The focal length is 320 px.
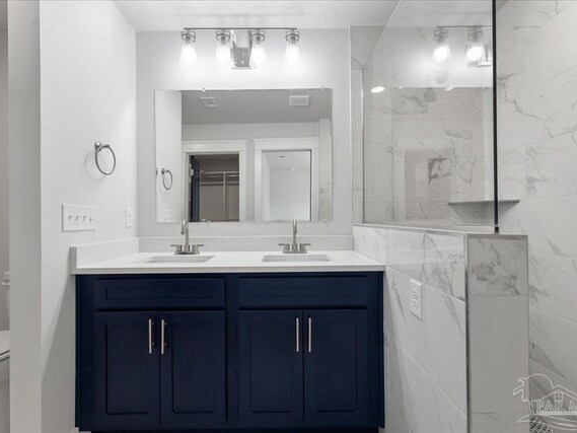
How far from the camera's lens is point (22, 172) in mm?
1284

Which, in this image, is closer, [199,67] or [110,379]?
[110,379]

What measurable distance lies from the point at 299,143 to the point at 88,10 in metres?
1.32

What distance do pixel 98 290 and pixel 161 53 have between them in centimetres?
159

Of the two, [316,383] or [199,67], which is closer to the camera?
[316,383]

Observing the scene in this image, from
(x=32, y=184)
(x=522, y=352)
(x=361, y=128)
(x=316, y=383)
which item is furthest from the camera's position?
(x=361, y=128)

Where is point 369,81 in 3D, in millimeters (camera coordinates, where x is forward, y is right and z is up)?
(1954, 487, 810)

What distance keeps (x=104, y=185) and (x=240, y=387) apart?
126 centimetres

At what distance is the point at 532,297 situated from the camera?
1.49 m

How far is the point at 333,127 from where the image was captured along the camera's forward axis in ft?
7.16

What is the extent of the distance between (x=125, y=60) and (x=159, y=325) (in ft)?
5.29

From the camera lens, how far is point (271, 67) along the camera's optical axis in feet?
7.14

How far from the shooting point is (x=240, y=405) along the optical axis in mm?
1512

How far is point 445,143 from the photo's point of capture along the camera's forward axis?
1061 mm

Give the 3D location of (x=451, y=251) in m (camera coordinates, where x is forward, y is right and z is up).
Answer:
(0.92, 0.46, -0.10)

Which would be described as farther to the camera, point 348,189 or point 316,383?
point 348,189

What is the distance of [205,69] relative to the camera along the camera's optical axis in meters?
2.18

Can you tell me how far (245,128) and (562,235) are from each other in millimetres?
1773

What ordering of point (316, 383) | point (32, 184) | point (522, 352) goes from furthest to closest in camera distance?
1. point (316, 383)
2. point (32, 184)
3. point (522, 352)

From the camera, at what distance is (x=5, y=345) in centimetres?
141

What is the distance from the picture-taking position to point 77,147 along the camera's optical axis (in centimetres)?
152

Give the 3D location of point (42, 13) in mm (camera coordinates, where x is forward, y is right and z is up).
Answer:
(1288, -983, 810)

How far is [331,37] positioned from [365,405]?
7.18ft
